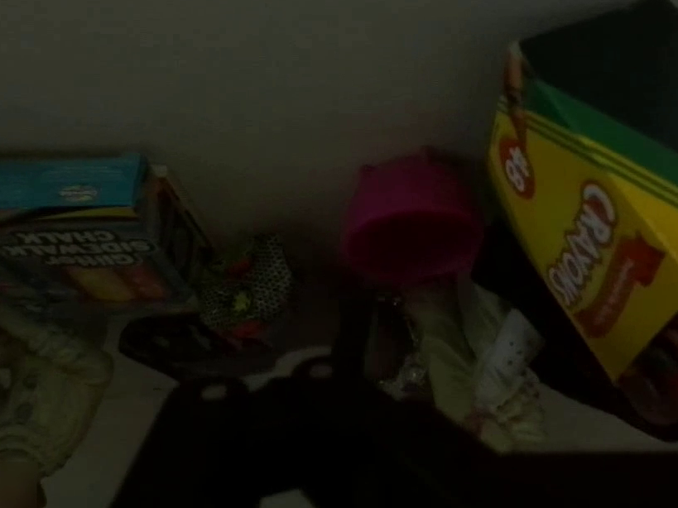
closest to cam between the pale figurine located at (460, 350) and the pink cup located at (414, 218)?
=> The pink cup
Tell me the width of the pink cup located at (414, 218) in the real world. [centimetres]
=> Approximately 5.5cm
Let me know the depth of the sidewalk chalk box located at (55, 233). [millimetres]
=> Approximately 218mm
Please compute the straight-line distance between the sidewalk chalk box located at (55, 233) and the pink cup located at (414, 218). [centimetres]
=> Approximately 13.2cm
